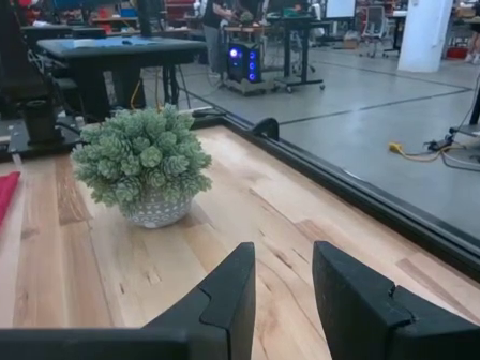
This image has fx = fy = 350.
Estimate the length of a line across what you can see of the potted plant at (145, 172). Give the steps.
Real size ≈ 13.7 cm
Edge pixels: (119, 113), (169, 223)
Size in pixels = √((169 − 119)² + (223 − 113)²) = 121 px
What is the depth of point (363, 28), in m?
5.587
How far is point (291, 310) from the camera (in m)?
0.312
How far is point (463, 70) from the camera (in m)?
5.320
